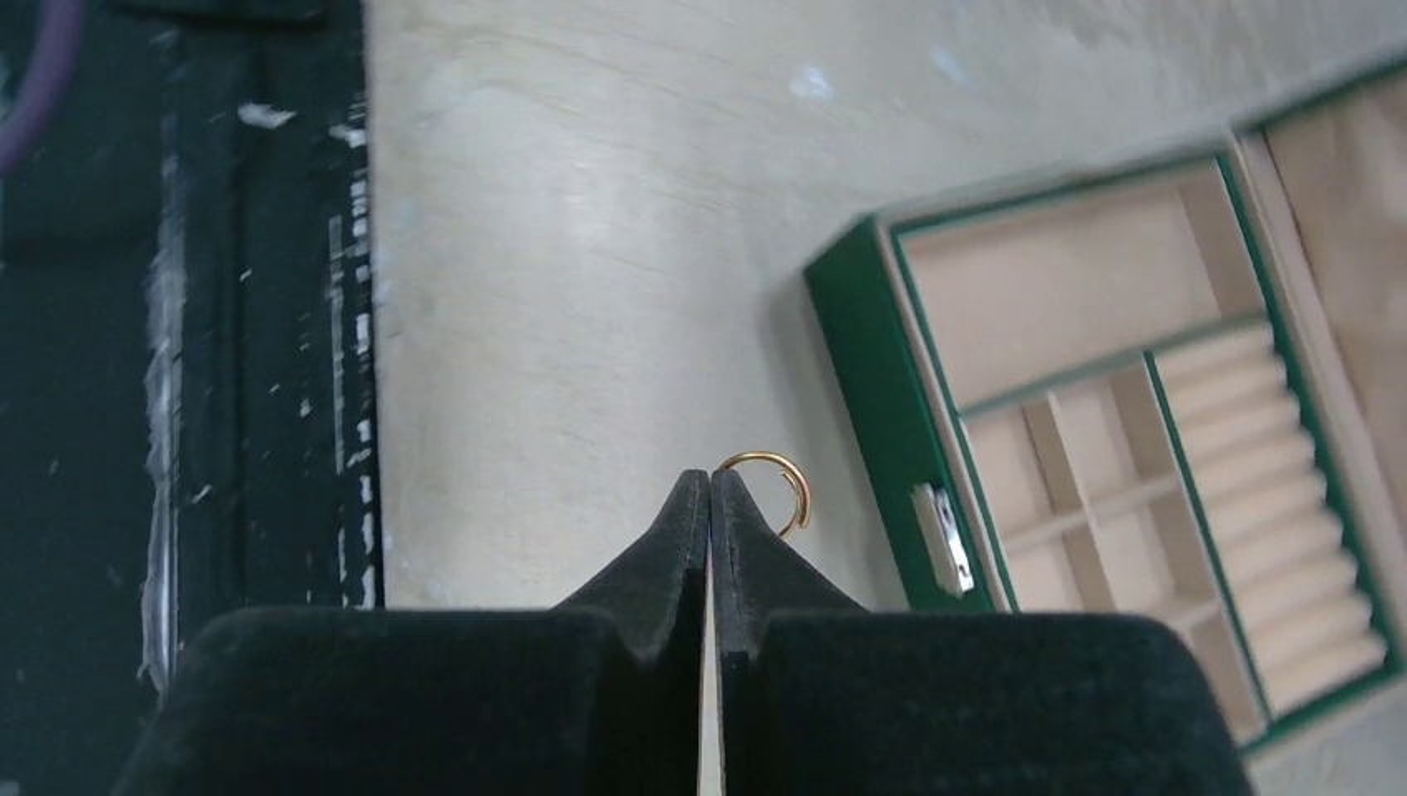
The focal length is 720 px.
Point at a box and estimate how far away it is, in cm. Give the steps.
Position in the image: (1115, 368)
Edge pixels: (1105, 171), (1267, 740)
Apparent size = sqrt((1267 - 1105)^2 + (740 - 171)^2) = 592 px
Physical size: about 21.7 cm
Distance from the camera = focal length * physical size / apparent size = 720 * 21.7 / 592 = 26.4 cm
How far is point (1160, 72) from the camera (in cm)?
35.8
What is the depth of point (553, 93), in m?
0.286
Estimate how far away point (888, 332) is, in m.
0.250
